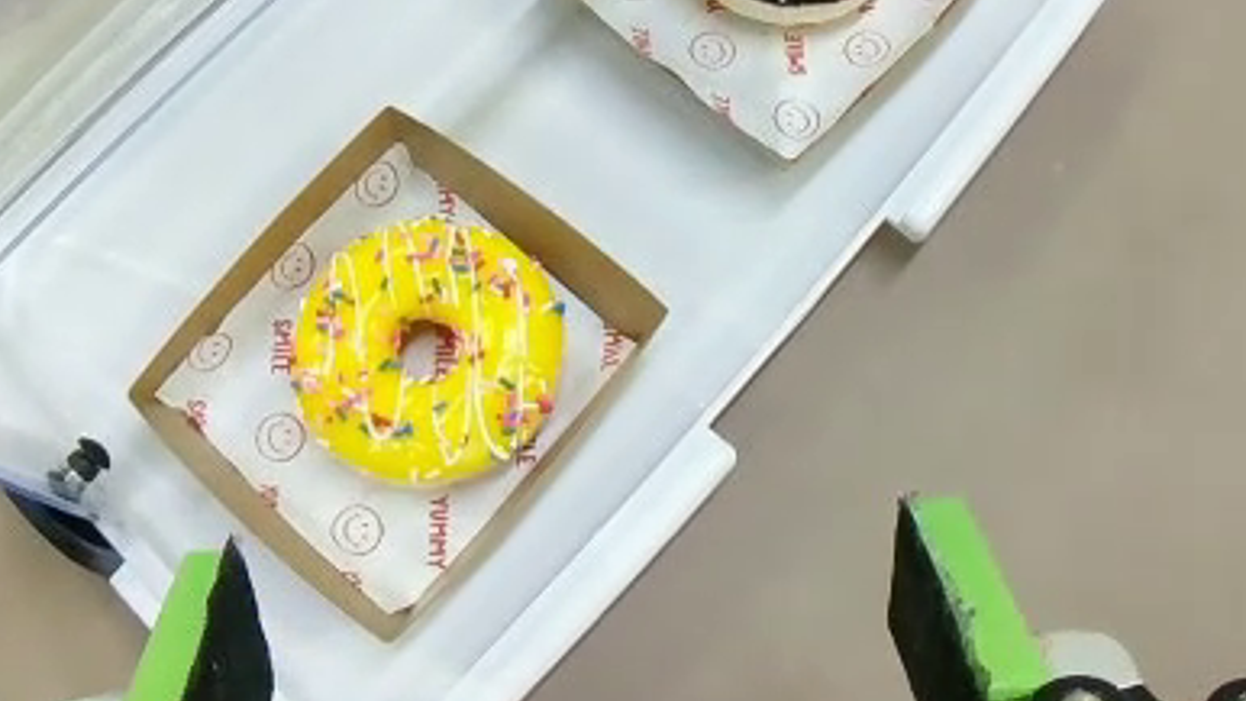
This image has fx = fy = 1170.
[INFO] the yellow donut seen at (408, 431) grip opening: 8.9 centimeters
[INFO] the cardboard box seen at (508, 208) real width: 13.4 centimeters
